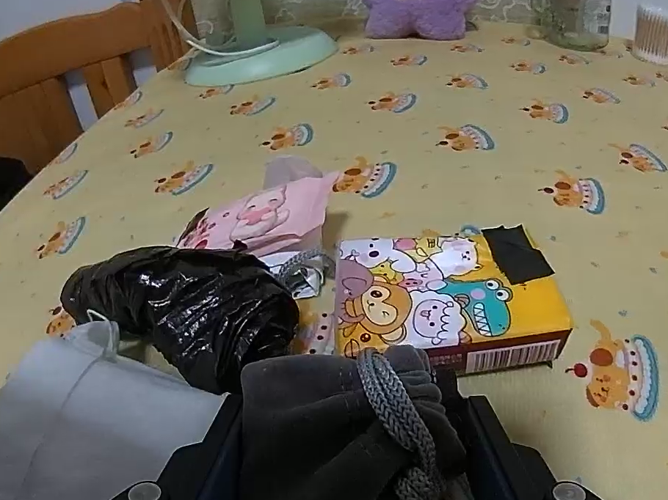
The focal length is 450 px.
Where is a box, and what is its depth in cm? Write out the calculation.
Position in the image: (434, 293)
Endpoints: (335, 303), (564, 303)
Apparent size = 564 - 335 = 229 px
Real size: about 7.3 cm
Distance from the camera = focal length * real size / apparent size = 450 * 7.3 / 229 = 14.3 cm
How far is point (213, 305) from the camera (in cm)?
13.9
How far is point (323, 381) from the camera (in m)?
0.105
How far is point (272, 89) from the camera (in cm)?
37.2
